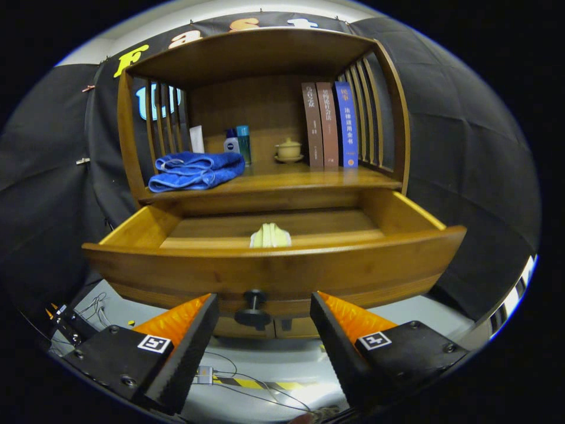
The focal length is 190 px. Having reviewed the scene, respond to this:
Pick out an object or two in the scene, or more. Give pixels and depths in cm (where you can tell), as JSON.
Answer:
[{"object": "blue towel", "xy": [195, 171], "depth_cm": 35.8}, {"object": "lidded cup", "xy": [289, 149], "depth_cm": 53.1}, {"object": "black drawer knob", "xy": [253, 310]}]

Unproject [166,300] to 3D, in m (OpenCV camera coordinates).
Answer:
(-0.147, 0.130, 0.191)

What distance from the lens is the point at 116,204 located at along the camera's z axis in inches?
36.50

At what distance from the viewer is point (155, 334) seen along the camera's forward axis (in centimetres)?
6.5

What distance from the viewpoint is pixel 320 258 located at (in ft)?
0.520

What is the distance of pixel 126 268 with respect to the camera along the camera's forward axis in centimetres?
17.0

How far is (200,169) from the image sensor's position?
1.190 feet

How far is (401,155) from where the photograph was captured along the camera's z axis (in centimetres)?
29.8

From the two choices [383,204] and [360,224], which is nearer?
[383,204]

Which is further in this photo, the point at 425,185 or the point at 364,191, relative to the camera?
the point at 425,185

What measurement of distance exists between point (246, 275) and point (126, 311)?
0.614m

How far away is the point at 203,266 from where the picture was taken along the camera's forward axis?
0.161 metres

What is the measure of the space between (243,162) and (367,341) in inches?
19.13

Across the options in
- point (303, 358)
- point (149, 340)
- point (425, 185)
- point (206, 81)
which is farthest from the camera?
point (425, 185)

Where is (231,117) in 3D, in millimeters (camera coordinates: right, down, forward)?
(-167, -373, 568)

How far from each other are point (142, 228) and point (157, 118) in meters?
0.346

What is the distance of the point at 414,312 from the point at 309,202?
0.470 meters

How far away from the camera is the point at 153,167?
38.9 cm
